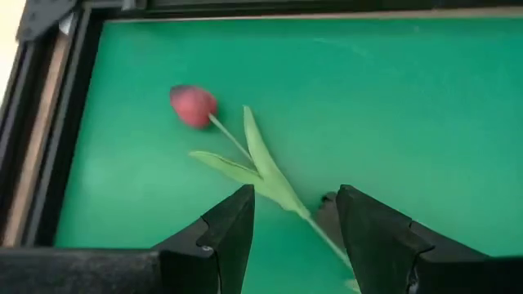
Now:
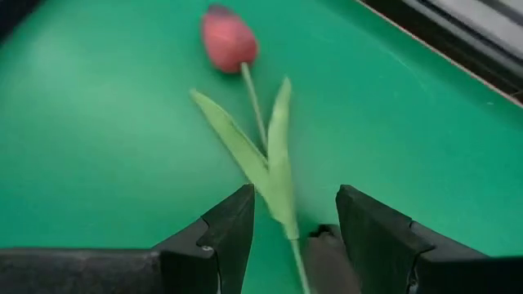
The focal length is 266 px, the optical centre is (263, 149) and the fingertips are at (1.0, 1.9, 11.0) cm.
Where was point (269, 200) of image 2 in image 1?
[274, 197]
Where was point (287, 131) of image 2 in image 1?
[263, 144]
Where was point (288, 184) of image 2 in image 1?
[285, 183]
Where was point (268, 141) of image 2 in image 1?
[253, 158]
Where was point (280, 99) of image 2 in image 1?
[246, 123]
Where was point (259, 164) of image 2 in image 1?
[255, 177]
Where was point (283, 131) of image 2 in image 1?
[260, 145]
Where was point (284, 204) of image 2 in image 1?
[289, 197]
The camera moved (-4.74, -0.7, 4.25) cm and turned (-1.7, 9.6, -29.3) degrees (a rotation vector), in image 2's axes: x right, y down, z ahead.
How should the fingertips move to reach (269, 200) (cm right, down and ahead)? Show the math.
In image 1: (274, 197)
Lens distortion: small
With the camera's turn undone = (274, 197) rotated by (1.7, -9.6, 29.3) degrees = (208, 178)
Disparity in x = 208 - 269 = -61 px
Pixels from centre = 208 - 263 = -55 px
Depth = (focal length · move right - pixels from centre · move ahead) / disparity = (266 · (-4.74) - (-55) · 4.25) / (-61) = (-1260.84 - (-233.75)) / (-61) = -1027.09 / (-61) = 16.8 cm
Right of the camera = (x - centre x) · depth / focal length = (269 - 263) · 16.8 / 266 = 0.4 cm
Down from the camera = (y - centre y) · depth / focal length = (200 - 149) · 16.8 / 266 = 3.2 cm
Offset = (right, down, depth) - fingertips = (0.4, 3.2, 16.8) - (1.0, 1.9, 11.0) = (-0.6, 1.3, 5.8) cm
Between the fingers? no
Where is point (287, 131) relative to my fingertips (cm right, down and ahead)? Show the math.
In image 1: (263, 144)
Lens distortion: small
With the camera's turn undone = (263, 144) rotated by (1.7, -9.6, 29.3) degrees = (224, 126)
Disparity in x = 224 - 287 = -63 px
Pixels from centre = 224 - 263 = -39 px
Depth = (focal length · move right - pixels from centre · move ahead) / disparity = (266 · (-4.74) - (-39) · 4.25) / (-63) = (-1260.84 - (-165.75)) / (-63) = -1095.09 / (-63) = 17.4 cm
Right of the camera = (x - centre x) · depth / focal length = (287 - 263) · 17.4 / 266 = 1.6 cm
Down from the camera = (y - centre y) · depth / focal length = (131 - 149) · 17.4 / 266 = -1.2 cm
Offset = (right, down, depth) - fingertips = (1.6, -1.2, 17.4) - (1.0, 1.9, 11.0) = (0.6, -3.1, 6.4) cm
Between the fingers? no
